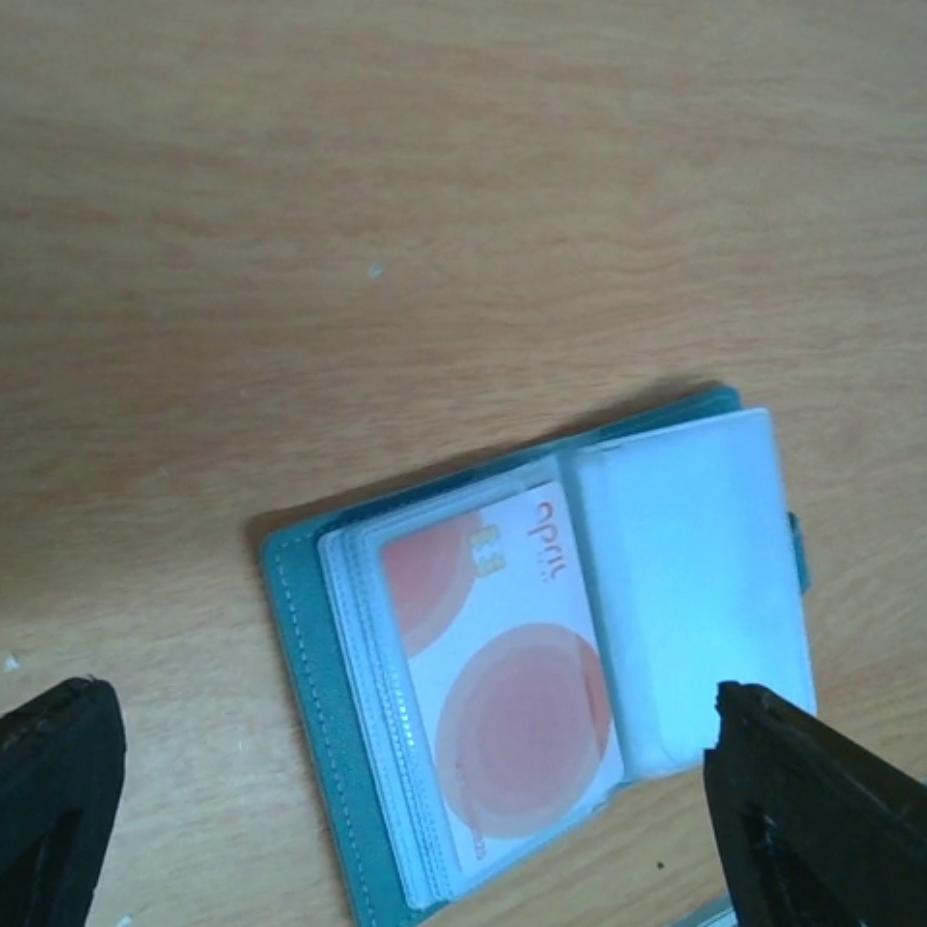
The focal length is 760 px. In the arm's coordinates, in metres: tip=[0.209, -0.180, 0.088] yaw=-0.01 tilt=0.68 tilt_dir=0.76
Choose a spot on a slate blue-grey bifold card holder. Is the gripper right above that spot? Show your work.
Slate blue-grey bifold card holder: pixel (512, 632)
Going straight down, the gripper lands at: (229, 610)
Error right in the picture ≈ 0.066 m
Error up in the picture ≈ -0.009 m
Picture right, in the arm's axes = (cos(yaw), sin(yaw)) = (cos(-0.01), sin(-0.01)) = (1.000, -0.010)
Picture up, in the arm's axes = (-sin(yaw), cos(yaw)) = (0.010, 1.000)
Move = error right × picture right + error up × picture up = 0.066 × (1.000, -0.010) + (-0.009) × (0.010, 1.000) = (0.066, -0.010) m
Goal = tip + move = (0.209, -0.180) + (0.066, -0.010) = (0.275, -0.190) m
Length of the move = √(0.066² + (-0.010)²) = 0.067 m
Lined up (within 0.02 m)? 0.067 ≥ 0.02, so no
